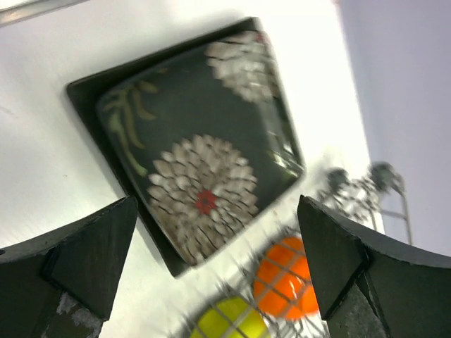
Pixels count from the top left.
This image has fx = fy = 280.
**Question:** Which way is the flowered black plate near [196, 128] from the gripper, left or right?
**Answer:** Easy: left.

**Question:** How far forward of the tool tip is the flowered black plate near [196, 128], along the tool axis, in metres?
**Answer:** Close to 0.136m.

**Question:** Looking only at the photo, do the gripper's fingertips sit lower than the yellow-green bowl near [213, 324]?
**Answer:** No.

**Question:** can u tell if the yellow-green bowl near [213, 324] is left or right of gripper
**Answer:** Left, as far as I can tell.

